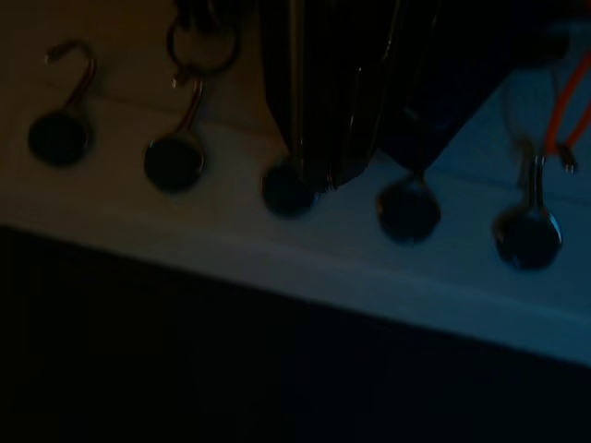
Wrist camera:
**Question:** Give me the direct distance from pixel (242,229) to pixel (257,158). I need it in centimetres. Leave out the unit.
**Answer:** 2.6

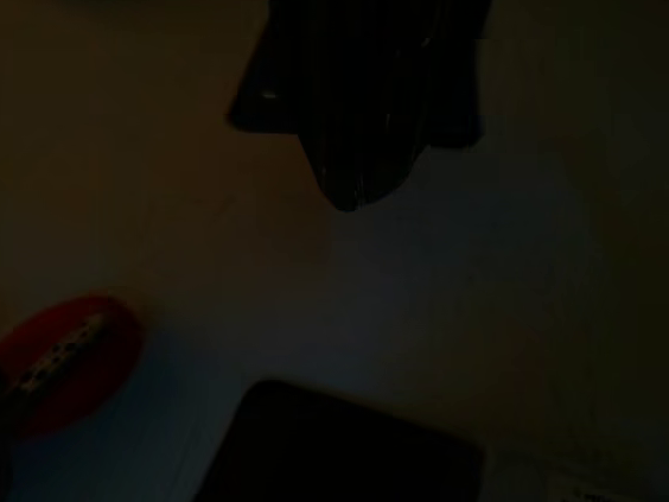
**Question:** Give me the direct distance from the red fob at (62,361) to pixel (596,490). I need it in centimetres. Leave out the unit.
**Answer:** 13.2

